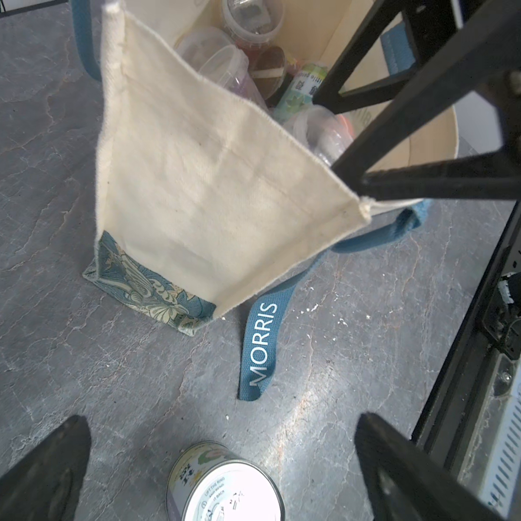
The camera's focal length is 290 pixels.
If a torch held at the camera lights two identical objects, which ends up lit more strongly, the tin can located at (220,487) or the strap located at (269,308)?
a: the tin can
b: the strap
a: the tin can
A time-of-flight sensor at the camera times light round trips. Which gives the longer round trip: the tin can located at (220,487) or the strap located at (269,308)?
a: the tin can
b: the strap
b: the strap
